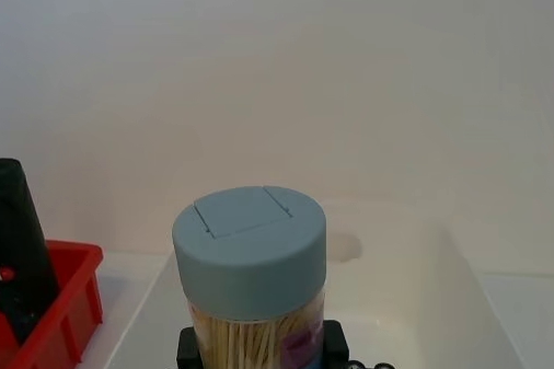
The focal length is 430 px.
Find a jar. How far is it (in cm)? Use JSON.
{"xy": [249, 243], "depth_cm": 11.4}
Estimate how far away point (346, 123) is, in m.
0.396
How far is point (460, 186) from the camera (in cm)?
41.2
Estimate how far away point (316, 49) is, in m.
0.369
